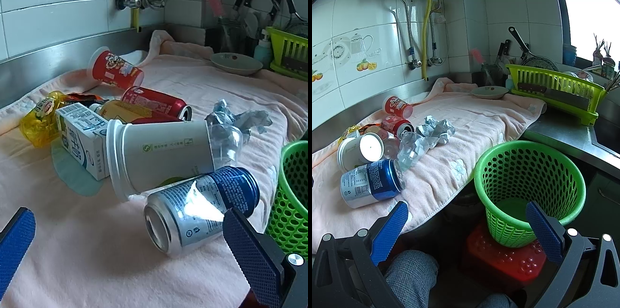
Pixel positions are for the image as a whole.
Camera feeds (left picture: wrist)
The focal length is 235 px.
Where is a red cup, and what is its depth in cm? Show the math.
Position in the image: (116, 70)
Endpoints: (107, 84), (123, 58)
Span in pixels = sqrt((123 - 107)^2 + (84 - 58)^2) = 31 px
True span ≈ 6.9 cm
Depth = focal length * true span / span in pixels = 235 * 6.9 / 31 = 52.3 cm
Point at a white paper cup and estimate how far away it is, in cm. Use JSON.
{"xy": [157, 157], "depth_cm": 21.5}
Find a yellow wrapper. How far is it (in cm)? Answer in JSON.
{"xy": [43, 119], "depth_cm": 34.2}
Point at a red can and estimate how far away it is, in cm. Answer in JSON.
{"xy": [155, 104], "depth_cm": 35.5}
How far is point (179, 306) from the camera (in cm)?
16.3
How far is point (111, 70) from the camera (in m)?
0.505
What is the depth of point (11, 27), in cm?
42.5
